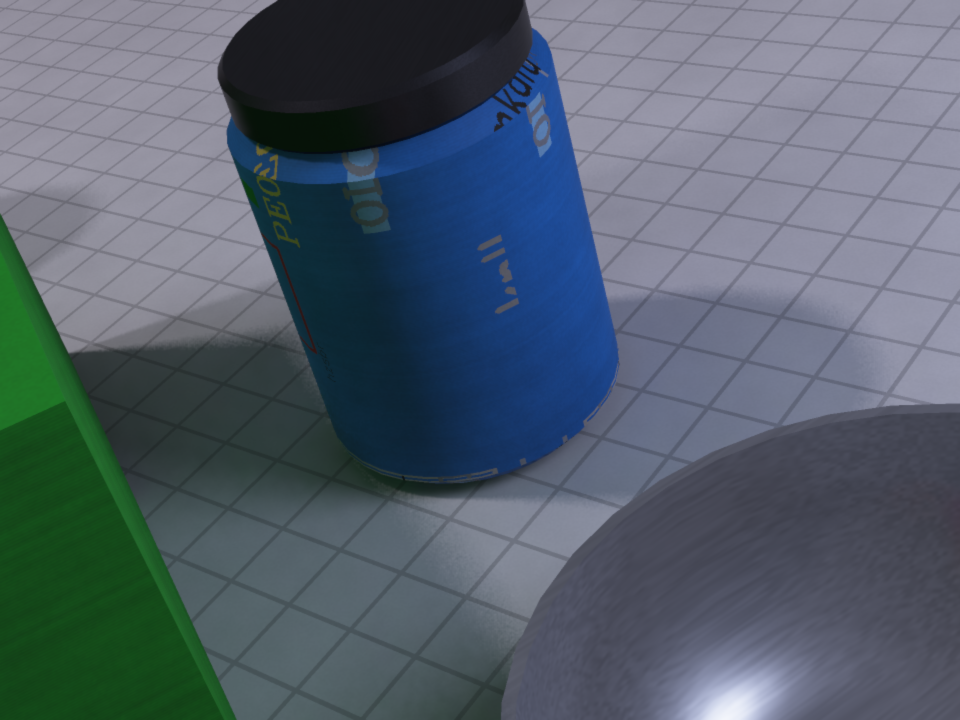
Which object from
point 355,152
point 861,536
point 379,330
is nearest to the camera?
point 861,536

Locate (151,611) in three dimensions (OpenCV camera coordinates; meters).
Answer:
(-0.051, 0.039, 0.249)

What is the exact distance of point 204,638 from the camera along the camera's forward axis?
1.408 ft

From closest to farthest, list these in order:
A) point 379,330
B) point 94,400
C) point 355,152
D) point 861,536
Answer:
point 861,536 < point 355,152 < point 379,330 < point 94,400

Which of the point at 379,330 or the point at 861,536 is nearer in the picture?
the point at 861,536

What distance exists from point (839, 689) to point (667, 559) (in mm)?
49

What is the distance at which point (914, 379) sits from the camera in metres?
0.45

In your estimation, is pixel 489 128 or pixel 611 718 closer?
pixel 611 718

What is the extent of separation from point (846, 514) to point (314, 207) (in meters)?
0.15

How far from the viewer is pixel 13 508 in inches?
9.03

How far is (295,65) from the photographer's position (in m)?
0.40

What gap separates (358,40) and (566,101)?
0.23m

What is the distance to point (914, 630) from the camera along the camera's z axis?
0.36 m

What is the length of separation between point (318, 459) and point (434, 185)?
12.0 centimetres

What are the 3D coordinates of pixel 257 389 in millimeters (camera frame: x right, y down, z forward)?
(-72, 10, 515)

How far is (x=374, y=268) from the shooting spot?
404 mm

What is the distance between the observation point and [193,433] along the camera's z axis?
19.84 inches

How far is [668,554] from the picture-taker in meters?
0.36

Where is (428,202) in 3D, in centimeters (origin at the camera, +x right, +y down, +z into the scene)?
(-1.3, -3.9, 39.3)

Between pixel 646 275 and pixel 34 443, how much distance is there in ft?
1.03

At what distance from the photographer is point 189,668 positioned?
25.7 centimetres

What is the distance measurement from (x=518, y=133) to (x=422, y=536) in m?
0.12

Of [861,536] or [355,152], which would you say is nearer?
[861,536]
